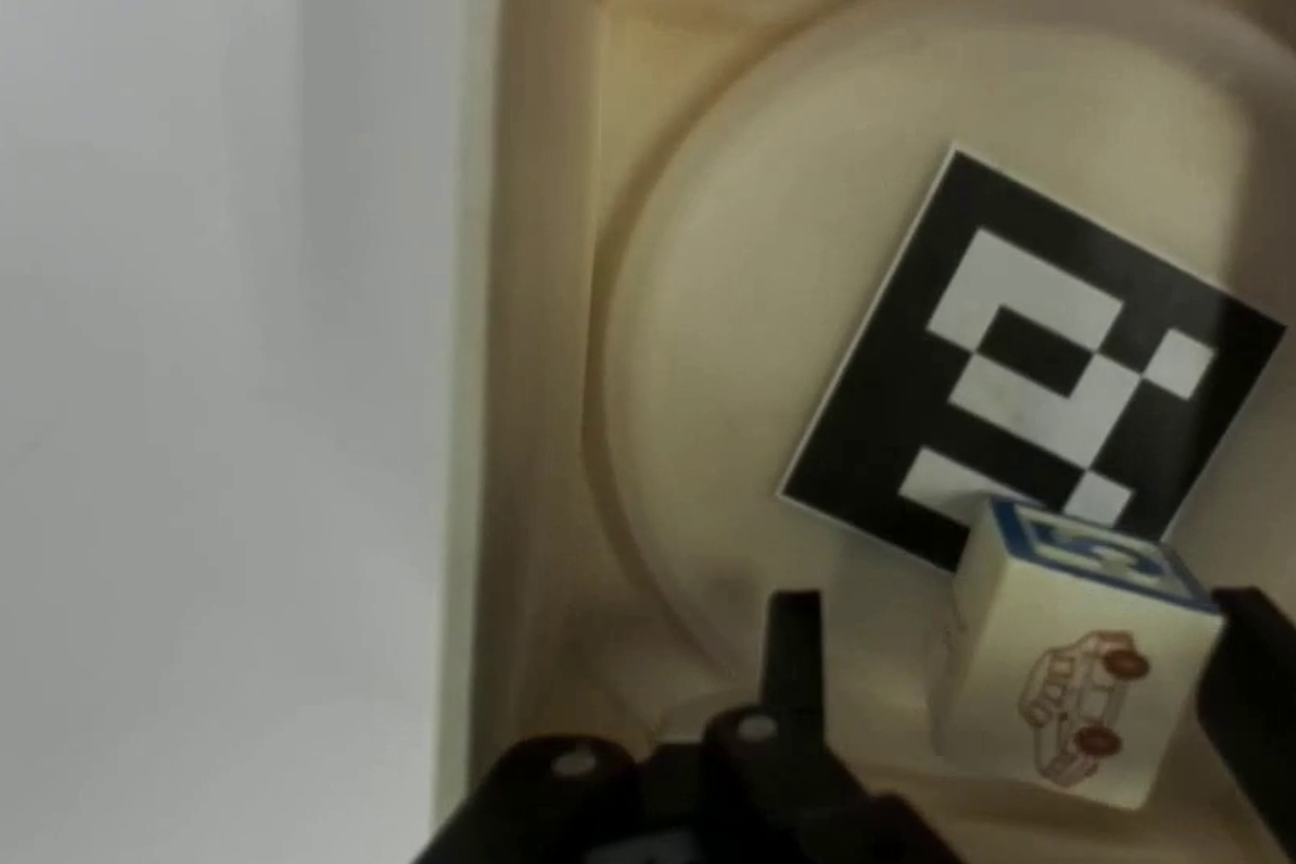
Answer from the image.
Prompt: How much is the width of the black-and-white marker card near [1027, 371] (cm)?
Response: 5.3 cm

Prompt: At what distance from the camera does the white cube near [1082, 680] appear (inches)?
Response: 5.5 in

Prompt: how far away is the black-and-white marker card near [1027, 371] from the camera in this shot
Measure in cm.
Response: 15.9 cm

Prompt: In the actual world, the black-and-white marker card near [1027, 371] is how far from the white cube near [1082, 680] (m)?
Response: 0.044 m

